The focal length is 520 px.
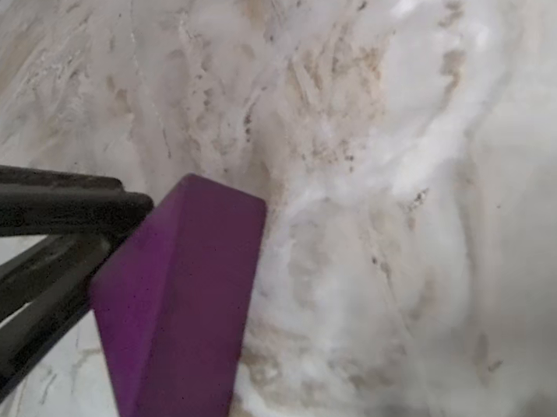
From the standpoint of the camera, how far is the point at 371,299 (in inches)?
4.75

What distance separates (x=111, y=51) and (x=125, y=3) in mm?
21

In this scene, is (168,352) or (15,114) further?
(15,114)

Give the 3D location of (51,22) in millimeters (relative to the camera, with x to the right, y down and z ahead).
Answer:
(-109, -86, 277)

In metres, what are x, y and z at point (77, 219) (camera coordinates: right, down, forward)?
(-0.049, 0.002, 0.143)

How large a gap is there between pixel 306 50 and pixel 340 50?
1.3cm

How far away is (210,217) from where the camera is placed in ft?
0.445

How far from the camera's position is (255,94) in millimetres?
164

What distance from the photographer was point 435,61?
0.402 feet

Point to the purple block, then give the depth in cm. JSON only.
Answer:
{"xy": [178, 306], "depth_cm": 13.1}

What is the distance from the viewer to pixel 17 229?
0.437ft

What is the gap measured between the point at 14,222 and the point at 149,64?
0.094 metres

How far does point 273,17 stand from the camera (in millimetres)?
167

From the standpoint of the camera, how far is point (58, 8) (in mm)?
276

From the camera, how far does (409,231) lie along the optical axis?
0.118 m

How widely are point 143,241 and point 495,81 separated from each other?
93 mm

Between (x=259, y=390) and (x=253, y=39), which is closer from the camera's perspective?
(x=259, y=390)

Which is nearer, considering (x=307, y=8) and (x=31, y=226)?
(x=31, y=226)
